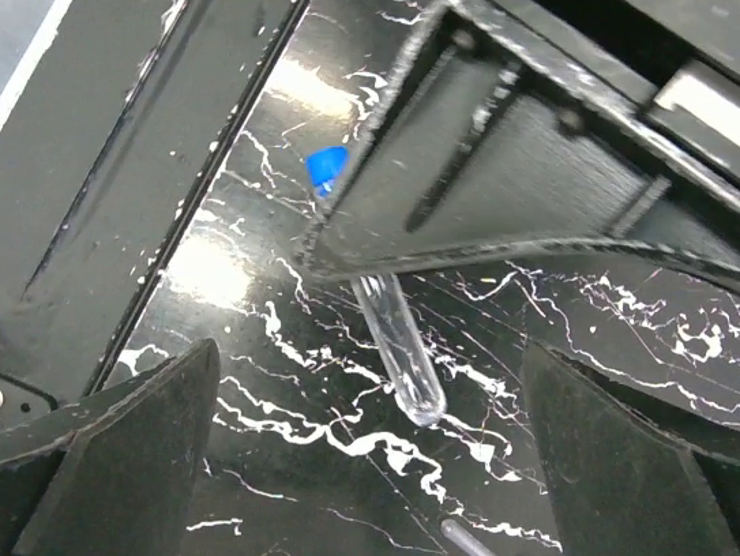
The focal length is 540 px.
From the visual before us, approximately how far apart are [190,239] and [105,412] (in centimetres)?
27.4

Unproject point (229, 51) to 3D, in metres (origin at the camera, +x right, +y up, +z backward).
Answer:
(-0.093, 0.150, -0.353)

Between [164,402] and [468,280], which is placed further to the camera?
[468,280]

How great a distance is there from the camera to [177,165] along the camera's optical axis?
35.0 centimetres

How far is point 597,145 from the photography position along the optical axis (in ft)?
0.386

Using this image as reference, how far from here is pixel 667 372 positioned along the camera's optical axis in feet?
1.320

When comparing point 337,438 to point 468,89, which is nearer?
point 468,89

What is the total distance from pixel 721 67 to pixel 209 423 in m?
0.135

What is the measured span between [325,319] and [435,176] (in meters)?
0.244

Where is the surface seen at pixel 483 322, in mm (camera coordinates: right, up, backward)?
(81, -32, -382)

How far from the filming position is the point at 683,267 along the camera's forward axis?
105mm

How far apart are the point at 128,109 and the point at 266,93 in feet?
0.291

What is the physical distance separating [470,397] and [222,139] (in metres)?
0.247

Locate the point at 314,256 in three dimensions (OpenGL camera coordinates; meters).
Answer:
(-0.016, 0.006, -0.149)

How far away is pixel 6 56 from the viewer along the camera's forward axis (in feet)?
1.094

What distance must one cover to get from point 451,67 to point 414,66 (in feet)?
0.034

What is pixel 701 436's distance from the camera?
0.261 feet

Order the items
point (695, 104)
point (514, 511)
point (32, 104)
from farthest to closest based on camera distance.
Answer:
point (514, 511), point (32, 104), point (695, 104)

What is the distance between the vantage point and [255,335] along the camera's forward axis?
14.19 inches

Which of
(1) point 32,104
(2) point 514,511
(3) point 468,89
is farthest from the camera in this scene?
(2) point 514,511

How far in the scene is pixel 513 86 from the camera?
4.66 inches

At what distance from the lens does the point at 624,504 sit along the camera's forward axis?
0.087 metres

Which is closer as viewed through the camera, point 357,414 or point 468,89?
point 468,89
